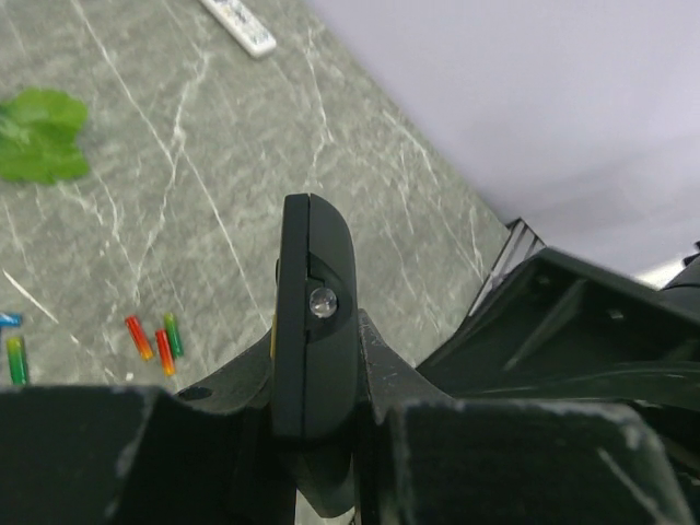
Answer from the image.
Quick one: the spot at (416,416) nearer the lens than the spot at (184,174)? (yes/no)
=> yes
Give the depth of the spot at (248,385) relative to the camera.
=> 8.0 centimetres
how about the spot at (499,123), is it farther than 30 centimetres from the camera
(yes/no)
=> yes
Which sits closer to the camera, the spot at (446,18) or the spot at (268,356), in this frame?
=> the spot at (268,356)
